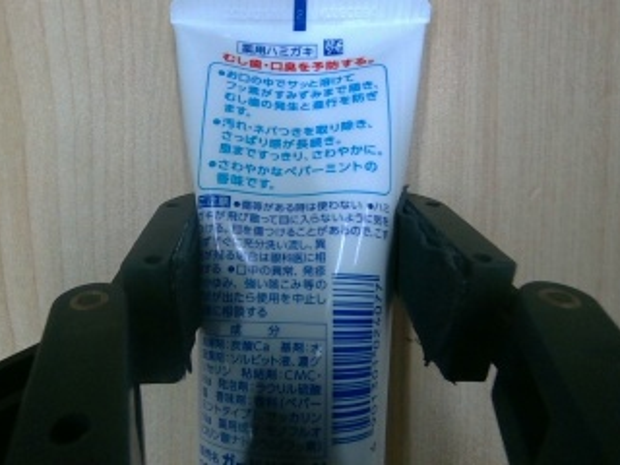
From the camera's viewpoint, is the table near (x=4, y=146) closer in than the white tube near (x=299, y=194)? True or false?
false

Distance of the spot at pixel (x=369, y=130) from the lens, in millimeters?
Depth: 90 millimeters.

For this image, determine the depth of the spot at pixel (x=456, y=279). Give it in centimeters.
7.5 centimeters, roughly.

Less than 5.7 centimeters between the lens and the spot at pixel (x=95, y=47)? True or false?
false

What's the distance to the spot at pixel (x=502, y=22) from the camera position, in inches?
4.3 inches.

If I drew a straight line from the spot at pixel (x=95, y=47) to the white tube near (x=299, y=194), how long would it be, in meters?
The distance is about 0.074 meters.

